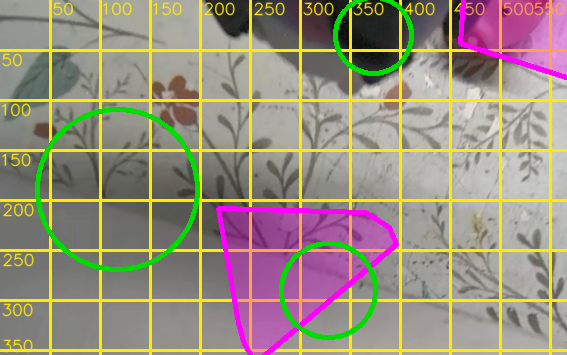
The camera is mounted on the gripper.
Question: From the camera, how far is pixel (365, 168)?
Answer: 17.4 cm.

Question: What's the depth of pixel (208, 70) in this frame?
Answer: 19.1 cm.

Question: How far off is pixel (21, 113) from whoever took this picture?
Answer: 20.0 cm.

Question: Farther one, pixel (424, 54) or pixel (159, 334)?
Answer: Pixel (424, 54).

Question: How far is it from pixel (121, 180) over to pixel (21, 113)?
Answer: 4.4 cm.

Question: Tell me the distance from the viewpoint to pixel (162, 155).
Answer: 18.8 cm.

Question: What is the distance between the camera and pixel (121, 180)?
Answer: 18.9 cm.

